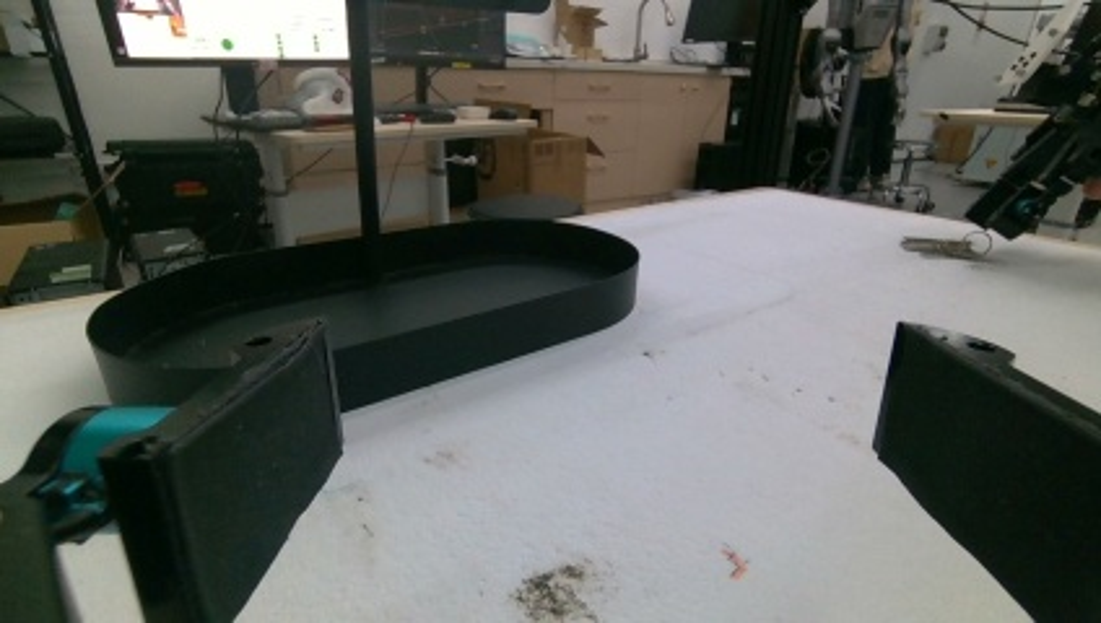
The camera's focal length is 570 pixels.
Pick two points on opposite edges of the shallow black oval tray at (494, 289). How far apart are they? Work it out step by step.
Real size ≈ 25.8 cm
Edge pixels: (97, 360), (635, 283)
Apparent size = √((635 - 97)² + (360 - 283)²) = 543 px
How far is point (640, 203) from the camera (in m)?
3.413
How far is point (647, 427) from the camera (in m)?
0.238
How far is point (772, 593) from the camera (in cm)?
16.2
